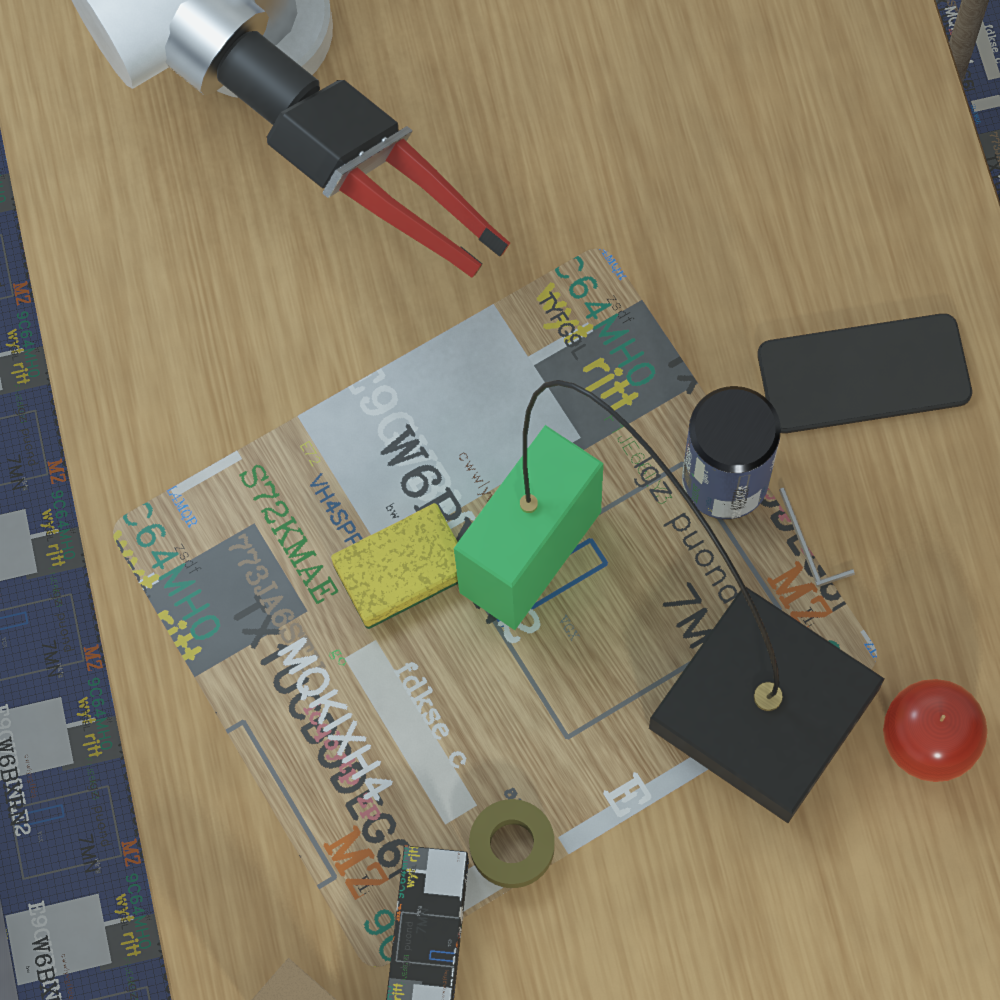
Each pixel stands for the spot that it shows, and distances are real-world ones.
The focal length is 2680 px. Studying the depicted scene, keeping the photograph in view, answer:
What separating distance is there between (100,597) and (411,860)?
31.9 cm

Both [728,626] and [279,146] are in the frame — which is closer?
[279,146]

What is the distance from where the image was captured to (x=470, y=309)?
2.084 metres

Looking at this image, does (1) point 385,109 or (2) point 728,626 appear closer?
(2) point 728,626

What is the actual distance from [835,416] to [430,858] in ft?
1.512

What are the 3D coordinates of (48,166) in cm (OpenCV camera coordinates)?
(-35.9, -26.5, 212.9)

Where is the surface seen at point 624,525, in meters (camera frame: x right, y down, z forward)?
(0.094, 0.019, 2.028)

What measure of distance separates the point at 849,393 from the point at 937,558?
0.144 metres

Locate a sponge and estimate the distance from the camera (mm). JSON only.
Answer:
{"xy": [398, 566], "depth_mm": 1995}

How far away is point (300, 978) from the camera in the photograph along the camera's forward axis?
184.5 centimetres

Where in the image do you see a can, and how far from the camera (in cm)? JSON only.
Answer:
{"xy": [730, 452], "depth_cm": 191.6}

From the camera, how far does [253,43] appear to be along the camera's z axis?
6.088 feet

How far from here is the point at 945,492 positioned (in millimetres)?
2031

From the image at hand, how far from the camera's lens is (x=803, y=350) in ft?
6.757

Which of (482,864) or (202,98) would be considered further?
(202,98)

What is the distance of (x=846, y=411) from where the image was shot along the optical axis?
204.4 centimetres

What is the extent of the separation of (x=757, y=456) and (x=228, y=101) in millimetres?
544

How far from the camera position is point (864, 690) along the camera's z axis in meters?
1.944

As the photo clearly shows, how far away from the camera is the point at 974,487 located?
6.666ft
